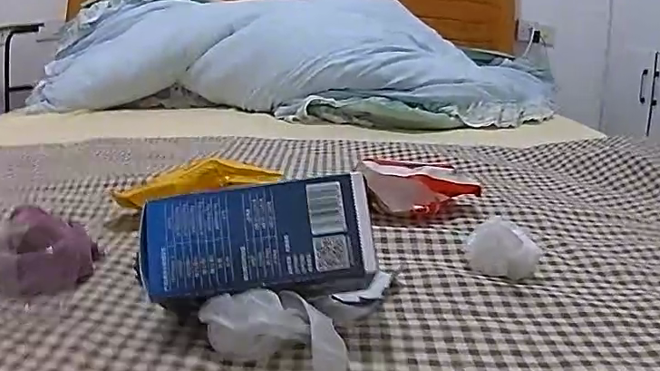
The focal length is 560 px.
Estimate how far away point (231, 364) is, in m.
0.289
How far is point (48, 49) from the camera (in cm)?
188.4
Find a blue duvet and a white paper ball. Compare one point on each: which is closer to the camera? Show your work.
Blue duvet: pixel (287, 65), depth ≈ 122.0 cm
White paper ball: pixel (501, 248), depth ≈ 42.1 cm
Compare the depths: 42.1 < 122.0
Answer: white paper ball
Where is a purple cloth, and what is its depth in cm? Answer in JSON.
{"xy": [47, 248], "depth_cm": 33.5}
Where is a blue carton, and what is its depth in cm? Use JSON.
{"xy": [256, 238], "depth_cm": 30.2}
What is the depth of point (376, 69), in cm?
117.0
